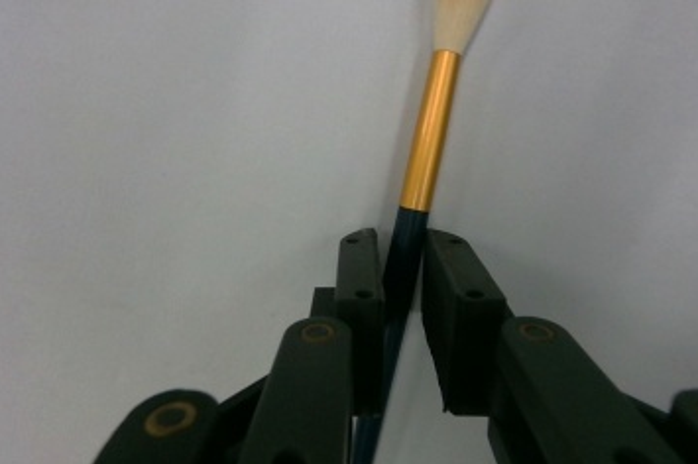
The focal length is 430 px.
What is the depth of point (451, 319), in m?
0.073
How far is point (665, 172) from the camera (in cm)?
10.6
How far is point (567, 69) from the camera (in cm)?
10.2
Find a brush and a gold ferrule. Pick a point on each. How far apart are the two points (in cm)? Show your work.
Brush: pixel (409, 236), depth ≈ 9.9 cm
Gold ferrule: pixel (433, 115), depth ≈ 10.2 cm
Difference across the image ≈ 3.0 cm
Depth difference = 10.2 - 9.9 = 0.3 cm
Total distance = √(difference across the image² + depth difference²) = √(3.0² + 0.3²) = 3.0 cm
